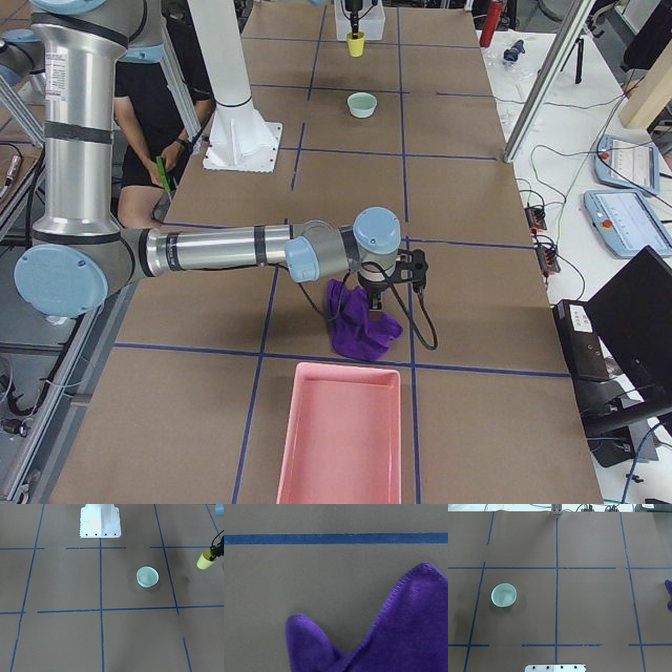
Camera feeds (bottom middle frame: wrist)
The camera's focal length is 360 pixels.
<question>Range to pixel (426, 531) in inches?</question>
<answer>12.8in</answer>
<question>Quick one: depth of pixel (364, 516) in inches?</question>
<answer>13.3in</answer>
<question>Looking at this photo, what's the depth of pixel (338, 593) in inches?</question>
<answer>13.6in</answer>
